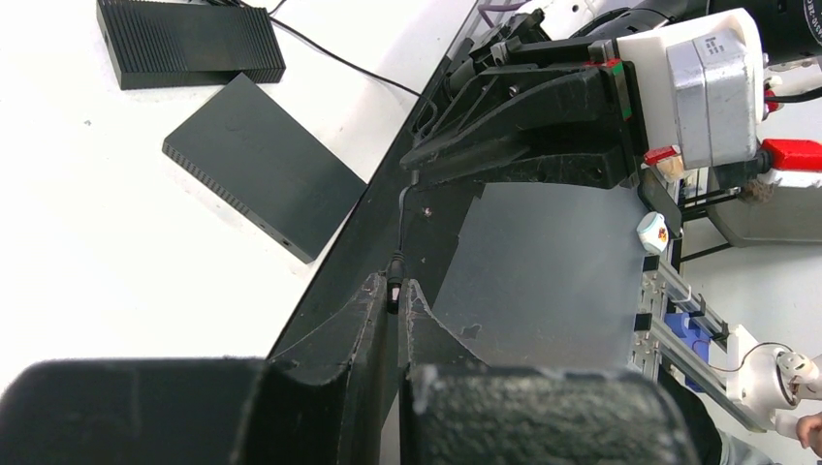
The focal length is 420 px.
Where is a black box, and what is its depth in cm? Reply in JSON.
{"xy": [240, 144], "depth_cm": 36.7}
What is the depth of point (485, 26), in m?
0.636
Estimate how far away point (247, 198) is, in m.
0.361
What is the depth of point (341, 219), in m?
0.407
